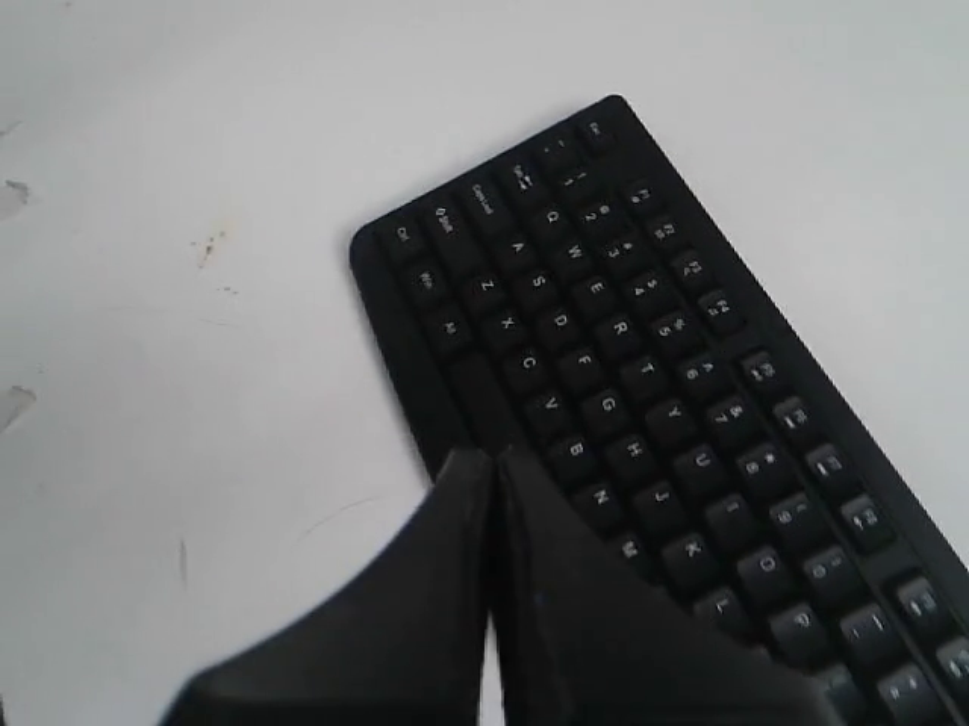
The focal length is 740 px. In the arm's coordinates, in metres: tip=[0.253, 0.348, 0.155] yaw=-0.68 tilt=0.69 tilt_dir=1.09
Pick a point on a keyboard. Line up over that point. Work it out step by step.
Keyboard: pixel (560, 303)
Going straight down, the gripper lands at: (549, 565)
Offset right in the picture ≈ 0.007 m
Offset up in the picture ≈ 0.100 m
Picture right, in the arm's axes = (cos(yaw), sin(yaw)) = (cos(-0.68), sin(-0.68)) = (0.778, -0.629)
Picture up, in the arm's axes = (-sin(yaw), cos(yaw)) = (0.629, 0.778)
Move = offset right × picture right + offset up × picture up = 0.007 × (0.778, -0.629) + 0.100 × (0.629, 0.778) = (0.068, 0.073) m
New position = tip + move = (0.253, 0.348) + (0.068, 0.073) = (0.321, 0.421) m
Distance to move = √(0.068² + 0.073²) = 0.100 m
Lined up before moving (within 0.02 m)? 0.100 ≥ 0.02, so no
